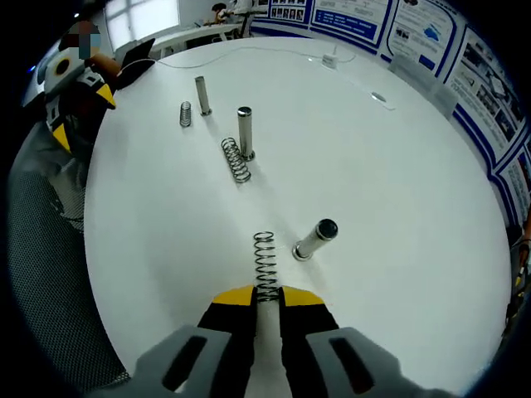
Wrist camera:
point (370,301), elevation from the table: 0.0 centimeters.
